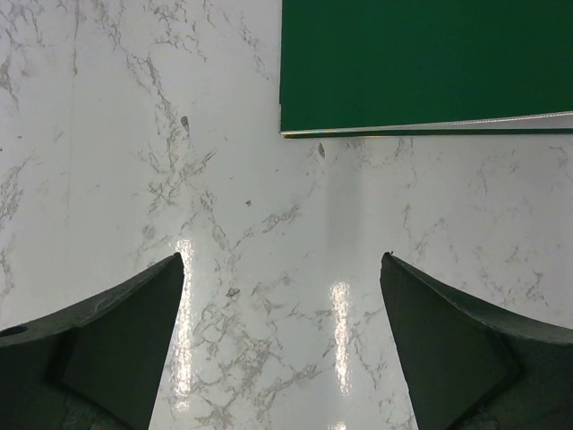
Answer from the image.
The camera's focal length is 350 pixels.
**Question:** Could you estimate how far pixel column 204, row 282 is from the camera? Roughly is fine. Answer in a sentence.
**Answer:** Measured from the camera, pixel column 204, row 282 is 32 cm away.

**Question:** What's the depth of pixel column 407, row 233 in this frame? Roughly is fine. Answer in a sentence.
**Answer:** As far as I can tell, pixel column 407, row 233 is 31 cm from the camera.

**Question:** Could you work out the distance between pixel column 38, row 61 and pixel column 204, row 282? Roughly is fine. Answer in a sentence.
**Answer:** Pixel column 204, row 282 lies at a distance from pixel column 38, row 61 of about 27 cm.

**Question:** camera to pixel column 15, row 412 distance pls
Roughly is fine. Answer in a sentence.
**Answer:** The range from the camera to pixel column 15, row 412 is 6 cm.

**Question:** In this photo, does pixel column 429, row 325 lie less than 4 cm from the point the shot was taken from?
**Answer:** no

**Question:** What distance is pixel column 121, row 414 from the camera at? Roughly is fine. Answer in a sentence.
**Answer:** The distance from the camera to pixel column 121, row 414 is 9 cm.

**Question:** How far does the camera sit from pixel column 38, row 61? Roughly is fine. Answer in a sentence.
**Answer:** The camera is separated from pixel column 38, row 61 by 34 cm.

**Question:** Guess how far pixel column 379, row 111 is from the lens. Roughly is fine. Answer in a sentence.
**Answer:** The depth of pixel column 379, row 111 is 29 cm.

